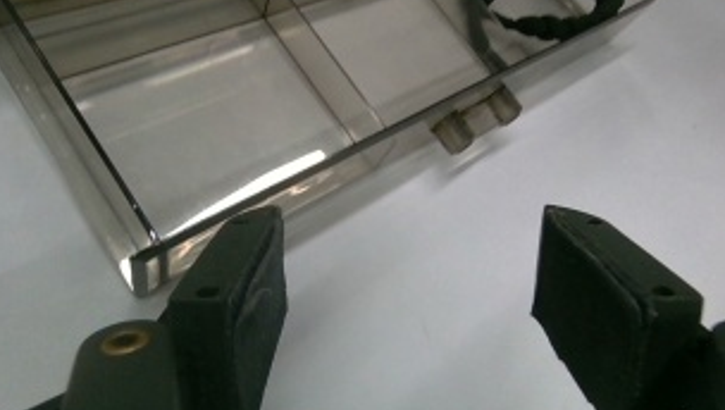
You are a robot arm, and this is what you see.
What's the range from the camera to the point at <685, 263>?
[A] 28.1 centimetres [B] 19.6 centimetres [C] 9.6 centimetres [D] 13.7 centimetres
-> [B] 19.6 centimetres
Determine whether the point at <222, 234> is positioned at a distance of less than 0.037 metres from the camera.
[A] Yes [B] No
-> [B] No
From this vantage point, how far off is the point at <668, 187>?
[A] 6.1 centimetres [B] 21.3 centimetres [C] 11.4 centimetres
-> [B] 21.3 centimetres
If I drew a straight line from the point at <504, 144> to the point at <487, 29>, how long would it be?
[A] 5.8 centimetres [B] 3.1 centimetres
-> [A] 5.8 centimetres
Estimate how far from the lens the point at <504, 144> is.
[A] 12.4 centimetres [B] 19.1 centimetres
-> [B] 19.1 centimetres
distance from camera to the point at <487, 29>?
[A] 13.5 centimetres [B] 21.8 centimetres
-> [B] 21.8 centimetres
